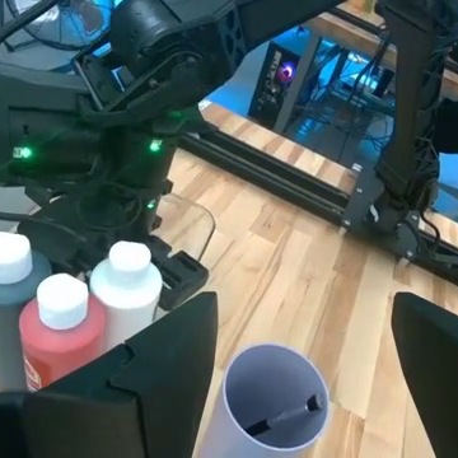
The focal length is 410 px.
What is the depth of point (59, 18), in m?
2.228
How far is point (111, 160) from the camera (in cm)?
32.7
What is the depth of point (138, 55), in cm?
28.6
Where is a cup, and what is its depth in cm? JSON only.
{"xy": [274, 395], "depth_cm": 32.6}
